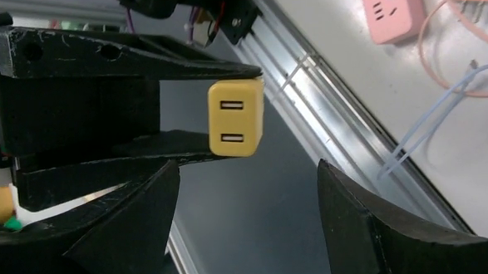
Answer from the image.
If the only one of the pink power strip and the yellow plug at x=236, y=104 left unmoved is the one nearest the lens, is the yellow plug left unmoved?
yes
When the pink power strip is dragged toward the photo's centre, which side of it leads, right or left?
left
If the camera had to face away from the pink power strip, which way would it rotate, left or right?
left
